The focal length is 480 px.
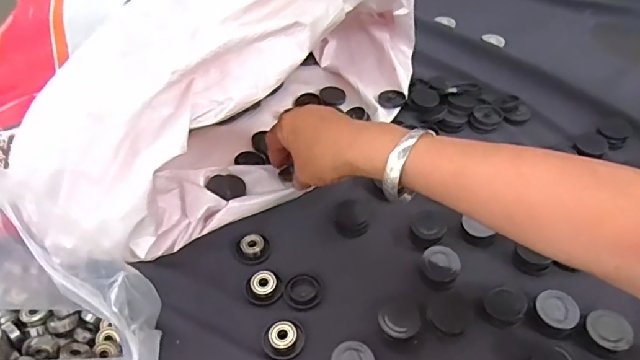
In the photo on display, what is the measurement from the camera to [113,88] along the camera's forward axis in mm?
341

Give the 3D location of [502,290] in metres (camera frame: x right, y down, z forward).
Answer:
(0.152, 0.092, 0.398)

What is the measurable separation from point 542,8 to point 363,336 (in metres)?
0.645

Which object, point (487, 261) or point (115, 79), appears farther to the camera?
point (487, 261)

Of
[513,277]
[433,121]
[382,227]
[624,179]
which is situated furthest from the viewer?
[433,121]

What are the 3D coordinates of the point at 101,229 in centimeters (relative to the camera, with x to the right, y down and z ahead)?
(-14.2, 3.2, 31.4)

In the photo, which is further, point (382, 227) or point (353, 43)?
point (353, 43)

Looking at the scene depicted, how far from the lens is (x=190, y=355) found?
0.383m

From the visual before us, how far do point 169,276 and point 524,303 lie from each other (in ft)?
0.984

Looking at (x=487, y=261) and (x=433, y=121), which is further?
(x=433, y=121)

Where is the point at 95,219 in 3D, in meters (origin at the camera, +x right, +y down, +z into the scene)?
(-0.145, 0.025, 0.313)

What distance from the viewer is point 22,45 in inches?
21.56

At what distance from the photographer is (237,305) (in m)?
0.404

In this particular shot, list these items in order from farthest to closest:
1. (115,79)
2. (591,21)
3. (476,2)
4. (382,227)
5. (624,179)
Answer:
1. (476,2)
2. (591,21)
3. (382,227)
4. (115,79)
5. (624,179)

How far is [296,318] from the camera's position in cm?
40.1

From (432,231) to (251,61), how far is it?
0.738ft

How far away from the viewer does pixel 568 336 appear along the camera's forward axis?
378 mm

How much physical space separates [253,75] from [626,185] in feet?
0.877

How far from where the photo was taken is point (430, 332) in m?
0.384

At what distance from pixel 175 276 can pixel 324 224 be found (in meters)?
0.143

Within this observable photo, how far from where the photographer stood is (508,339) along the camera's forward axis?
37.6 cm

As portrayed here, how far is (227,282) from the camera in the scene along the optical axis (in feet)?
1.371

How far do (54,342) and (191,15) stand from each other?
27.3cm
